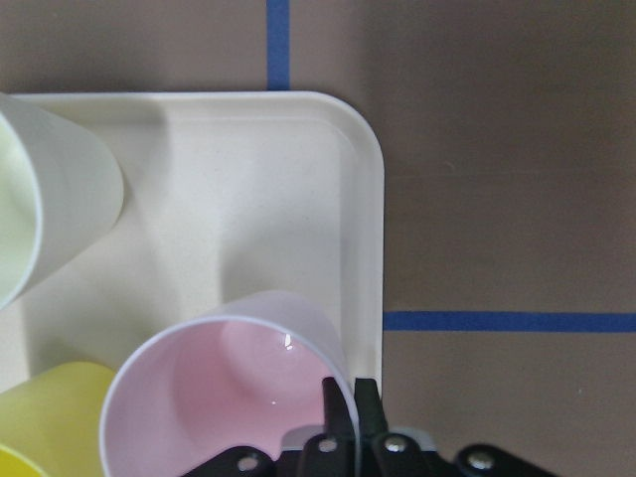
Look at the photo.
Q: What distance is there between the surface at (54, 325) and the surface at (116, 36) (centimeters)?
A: 13.8 cm
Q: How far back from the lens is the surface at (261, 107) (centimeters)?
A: 20.3 cm
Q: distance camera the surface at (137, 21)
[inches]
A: 7.9 in
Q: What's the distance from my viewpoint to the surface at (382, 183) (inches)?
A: 8.0 in
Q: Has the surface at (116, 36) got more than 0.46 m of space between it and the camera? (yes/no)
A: no
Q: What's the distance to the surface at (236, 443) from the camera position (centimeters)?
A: 20.0 cm
